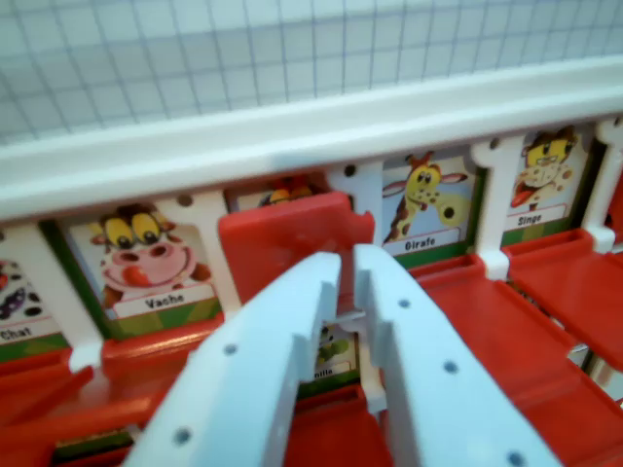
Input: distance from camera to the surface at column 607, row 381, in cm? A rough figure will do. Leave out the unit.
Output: 13
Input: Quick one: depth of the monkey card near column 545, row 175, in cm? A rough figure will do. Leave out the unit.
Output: 8
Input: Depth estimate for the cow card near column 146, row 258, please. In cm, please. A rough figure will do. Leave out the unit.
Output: 7
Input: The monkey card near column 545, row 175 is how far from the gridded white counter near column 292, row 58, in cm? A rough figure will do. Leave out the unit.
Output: 7
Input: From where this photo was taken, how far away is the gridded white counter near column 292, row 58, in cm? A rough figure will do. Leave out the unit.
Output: 6
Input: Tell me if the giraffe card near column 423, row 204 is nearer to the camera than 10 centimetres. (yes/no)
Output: yes
